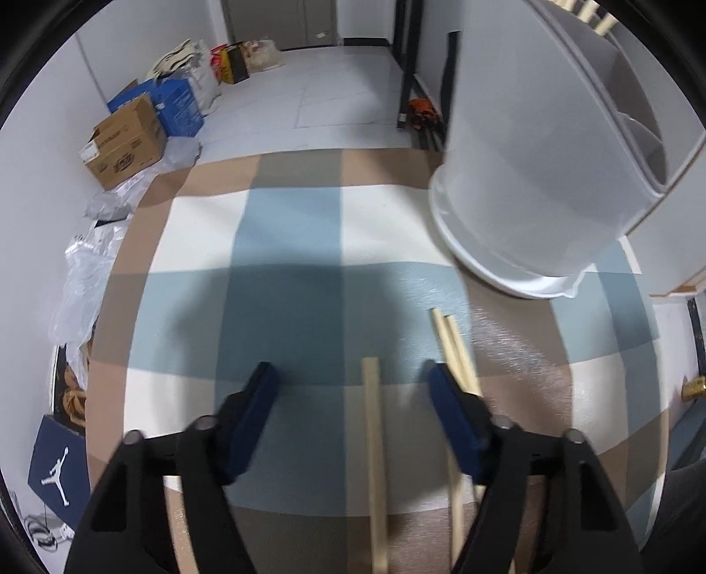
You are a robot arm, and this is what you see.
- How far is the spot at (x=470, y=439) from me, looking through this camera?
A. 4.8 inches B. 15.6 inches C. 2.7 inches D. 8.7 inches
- C
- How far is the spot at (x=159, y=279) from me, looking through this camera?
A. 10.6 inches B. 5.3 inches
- B
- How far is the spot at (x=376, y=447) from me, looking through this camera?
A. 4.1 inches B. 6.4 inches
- A
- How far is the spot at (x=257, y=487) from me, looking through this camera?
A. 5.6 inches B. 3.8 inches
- B
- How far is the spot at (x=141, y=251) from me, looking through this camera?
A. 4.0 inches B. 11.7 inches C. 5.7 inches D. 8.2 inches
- C
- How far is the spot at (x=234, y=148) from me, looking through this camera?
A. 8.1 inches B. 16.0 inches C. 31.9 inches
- C
